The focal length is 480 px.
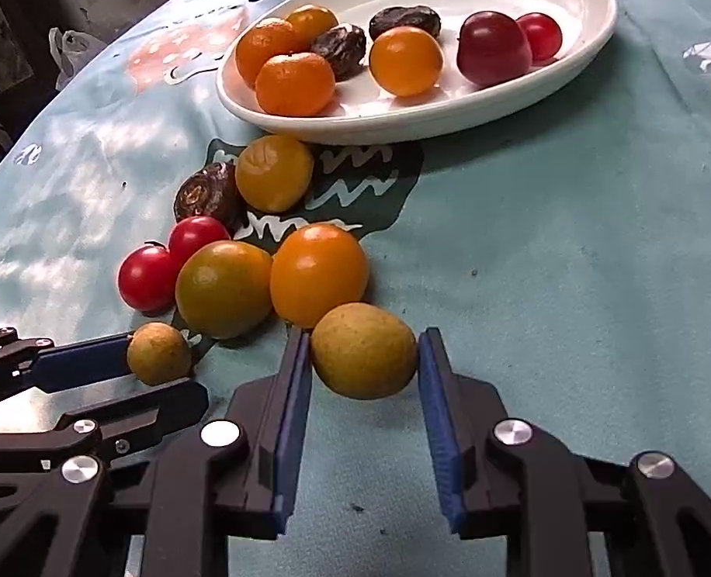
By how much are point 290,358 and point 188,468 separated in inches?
1.58

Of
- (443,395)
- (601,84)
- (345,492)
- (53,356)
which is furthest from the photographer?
(601,84)

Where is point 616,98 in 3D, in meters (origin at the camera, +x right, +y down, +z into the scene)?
(0.132, -0.092, 0.199)

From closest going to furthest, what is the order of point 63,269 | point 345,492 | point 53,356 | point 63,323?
point 345,492 → point 53,356 → point 63,323 → point 63,269

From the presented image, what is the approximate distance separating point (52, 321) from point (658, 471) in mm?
290

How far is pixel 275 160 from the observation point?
8.48 inches

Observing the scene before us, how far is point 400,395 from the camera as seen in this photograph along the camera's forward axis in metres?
0.155

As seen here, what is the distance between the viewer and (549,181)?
18.5 centimetres

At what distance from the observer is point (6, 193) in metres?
0.384

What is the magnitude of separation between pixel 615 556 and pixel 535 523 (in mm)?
22

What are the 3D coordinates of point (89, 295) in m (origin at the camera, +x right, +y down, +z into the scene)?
(-0.153, 0.008, 0.245)

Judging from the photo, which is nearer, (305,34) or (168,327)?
(168,327)

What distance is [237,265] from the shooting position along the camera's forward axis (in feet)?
0.572

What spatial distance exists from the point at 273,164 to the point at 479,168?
95 millimetres

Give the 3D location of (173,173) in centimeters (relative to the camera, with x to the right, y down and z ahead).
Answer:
(-12.1, -7.3, 29.2)

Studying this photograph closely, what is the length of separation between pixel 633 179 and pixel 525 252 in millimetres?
59

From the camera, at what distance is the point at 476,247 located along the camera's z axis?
17.9 cm

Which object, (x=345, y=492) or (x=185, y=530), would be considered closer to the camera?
(x=185, y=530)

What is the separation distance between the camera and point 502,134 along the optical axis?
21.1 cm

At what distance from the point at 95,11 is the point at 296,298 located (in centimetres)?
171.8

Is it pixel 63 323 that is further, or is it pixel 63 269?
pixel 63 269

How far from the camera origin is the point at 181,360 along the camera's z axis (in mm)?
177

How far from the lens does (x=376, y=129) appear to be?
7.57 inches
